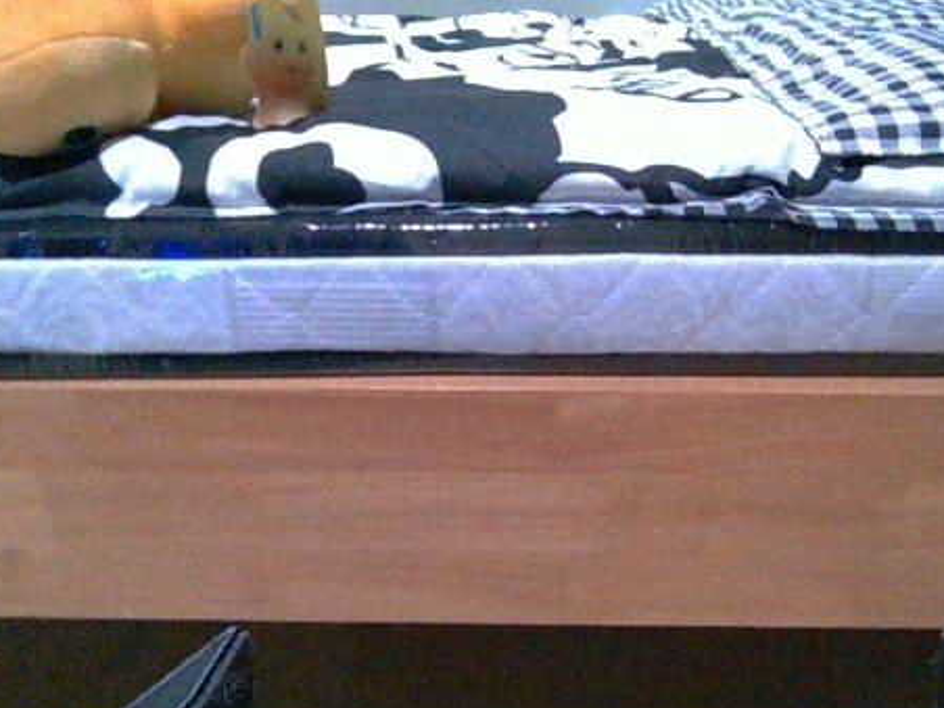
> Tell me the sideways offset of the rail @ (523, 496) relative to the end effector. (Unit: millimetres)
From here, 7 mm left.
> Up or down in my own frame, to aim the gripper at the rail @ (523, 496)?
The gripper should go down.
